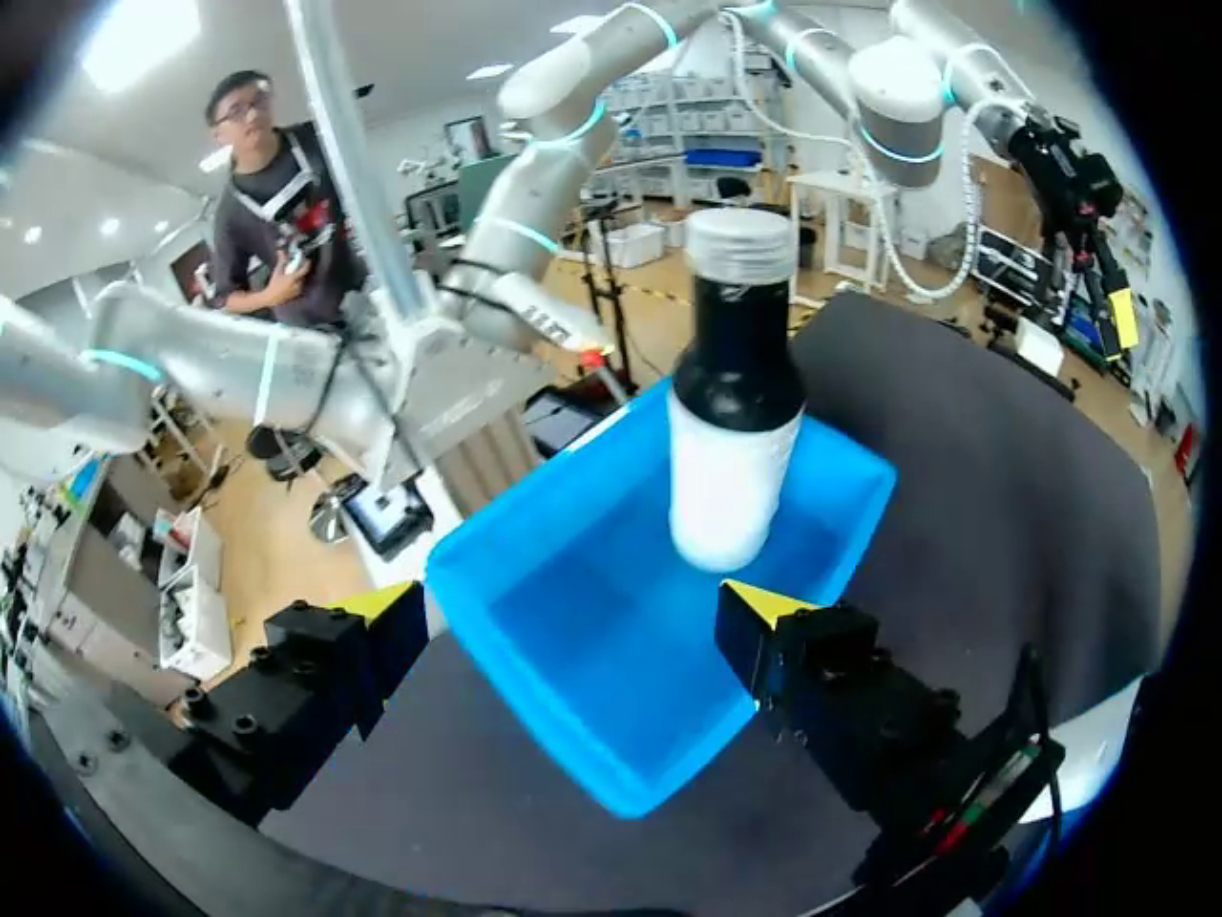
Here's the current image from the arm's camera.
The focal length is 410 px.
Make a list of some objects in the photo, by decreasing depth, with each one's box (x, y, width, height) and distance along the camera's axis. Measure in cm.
blue plastic tray: [685, 147, 77, 21]; 329.1 cm
white plastic bin: [703, 111, 24, 21]; 298.0 cm
white plastic bin: [726, 105, 32, 27]; 277.1 cm
white plastic bin: [657, 220, 28, 28]; 274.7 cm
white plastic bin: [607, 224, 59, 43]; 253.3 cm
white plastic bin: [842, 222, 27, 28]; 234.3 cm
white table: [789, 170, 108, 122]; 140.5 cm
white table: [346, 466, 116, 172]; 77.8 cm
blue plastic tray: [426, 382, 469, 436]; 24.2 cm
black and white bottle: [668, 208, 136, 365]; 14.6 cm

